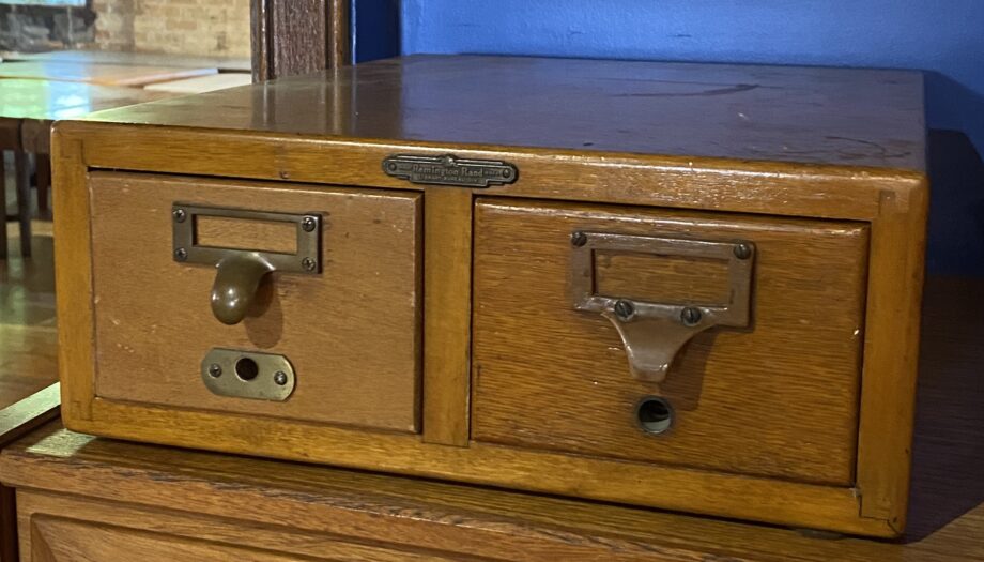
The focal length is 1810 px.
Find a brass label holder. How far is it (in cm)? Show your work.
Pixel: (660, 319)
Endpoints: (572, 295), (750, 300)
Size in pixels = sqrt((750 - 572)**2 + (300 - 295)**2) = 178 px
Physical size ~ 6.7 cm
Depth = focal length * physical size / size in pixels = 1810 * 6.7 / 178 = 68.1 cm
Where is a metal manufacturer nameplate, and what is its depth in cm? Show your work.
Pixel: (449, 170)
Endpoints: (383, 166), (518, 175)
Size in pixels = sqrt((518 - 383)**2 + (175 - 166)**2) = 135 px
Physical size ~ 5.2 cm
Depth = focal length * physical size / size in pixels = 1810 * 5.2 / 135 = 69.7 cm
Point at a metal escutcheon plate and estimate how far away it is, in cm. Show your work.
Pixel: (248, 375)
Endpoints: (201, 368), (295, 381)
Size in pixels = sqrt((295 - 201)**2 + (381 - 368)**2) = 95 px
Physical size ~ 3.9 cm
Depth = focal length * physical size / size in pixels = 1810 * 3.9 / 95 = 74.3 cm
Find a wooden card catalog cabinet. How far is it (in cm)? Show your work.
Pixel: (516, 282)
Endpoints: (60, 256), (920, 294)
Size in pixels = sqrt((920 - 60)**2 + (294 - 256)**2) = 861 px
Physical size ~ 34.0 cm
Depth = focal length * physical size / size in pixels = 1810 * 34.0 / 861 = 71.5 cm
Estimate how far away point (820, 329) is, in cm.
67.7
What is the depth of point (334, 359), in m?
0.732
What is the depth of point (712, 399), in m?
0.697
